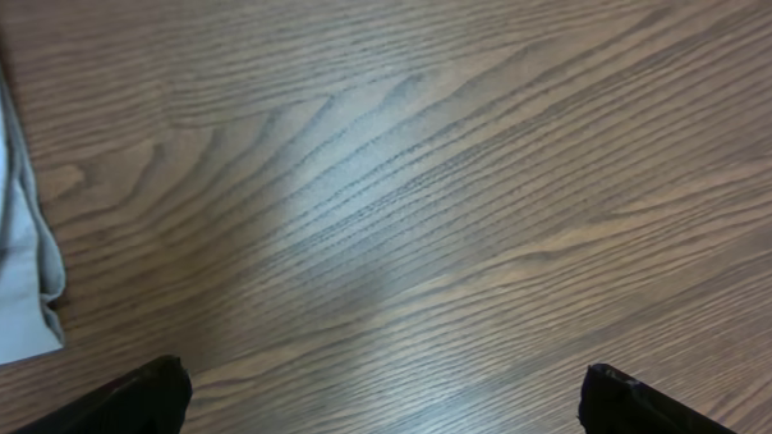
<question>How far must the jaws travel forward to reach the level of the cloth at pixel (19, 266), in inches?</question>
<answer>That'd be 3.2 inches.</answer>
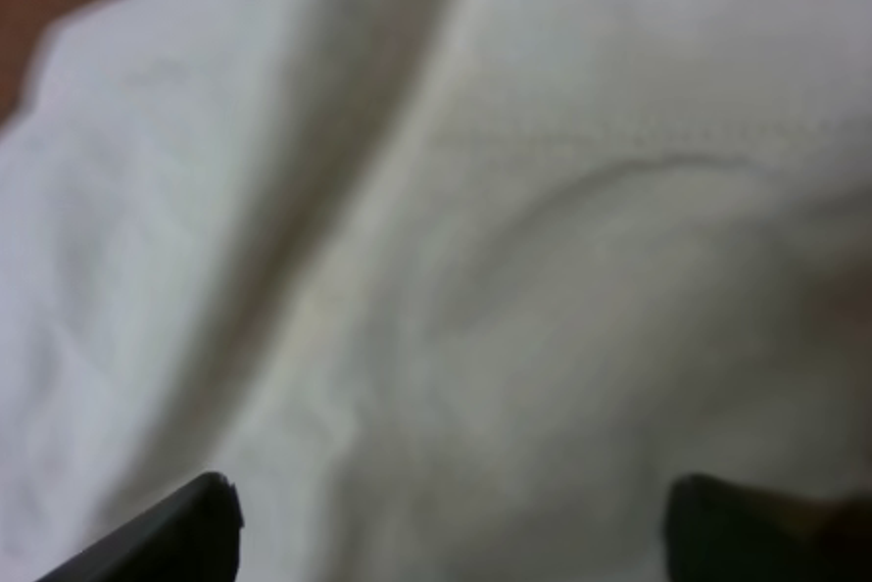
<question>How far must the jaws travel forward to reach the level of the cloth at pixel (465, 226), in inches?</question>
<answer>That'd be 2.1 inches.</answer>
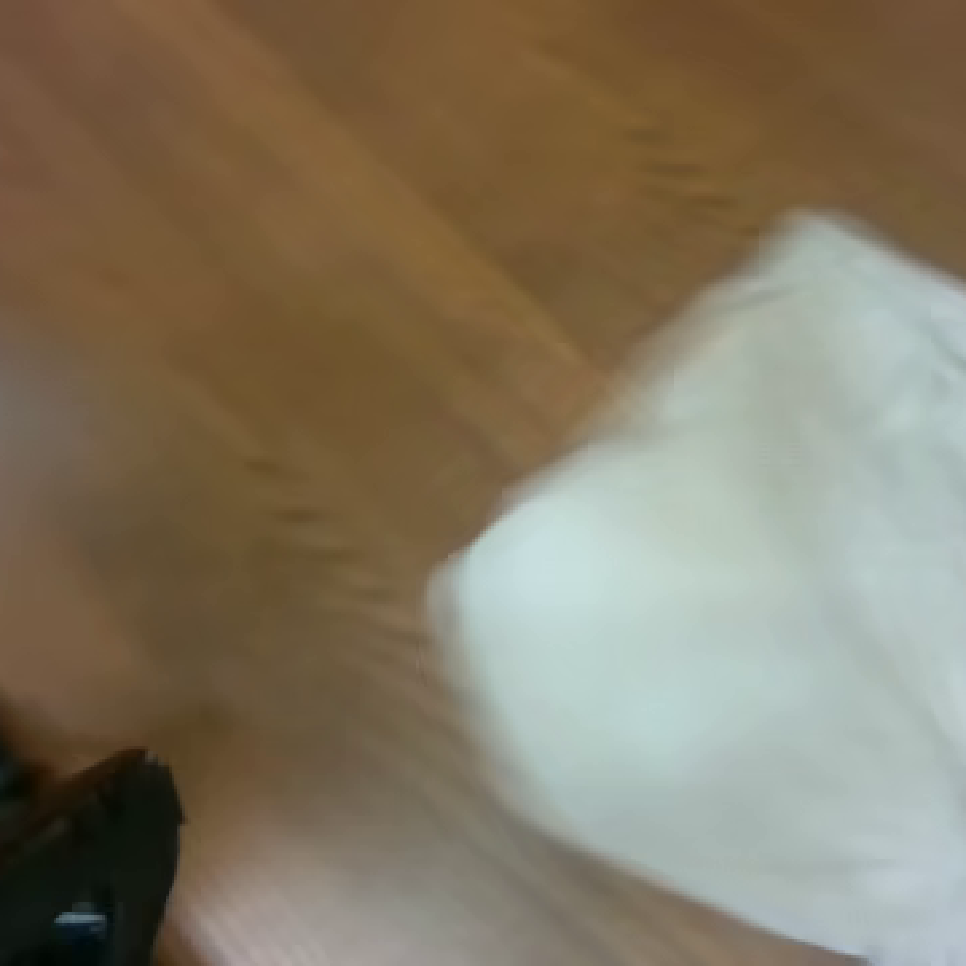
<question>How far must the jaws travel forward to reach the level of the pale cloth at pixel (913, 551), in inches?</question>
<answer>That'd be 11.9 inches.</answer>
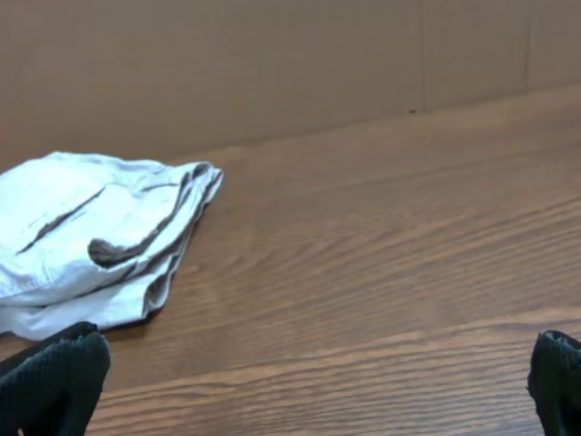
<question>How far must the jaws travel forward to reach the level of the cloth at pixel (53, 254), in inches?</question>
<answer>That'd be 7.8 inches.</answer>
